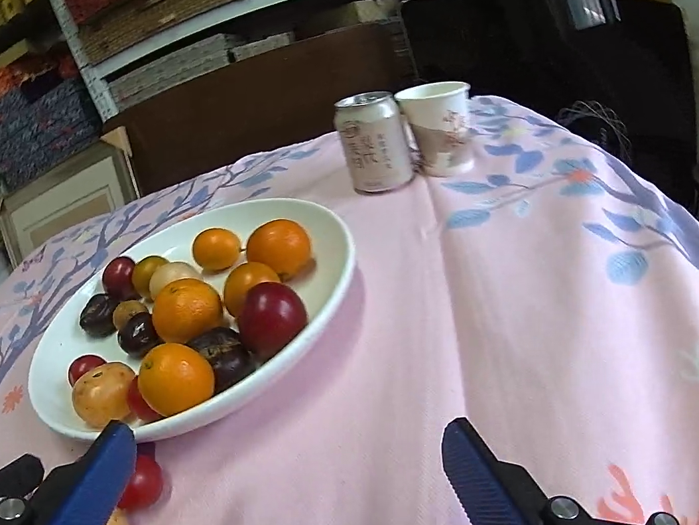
Jaw opening for the orange @ (x=175, y=378) (cm)?
Answer:
3.6 cm
What's the z-distance of the orange @ (x=175, y=378) from the camera (cm)?
Answer:
18.1 cm
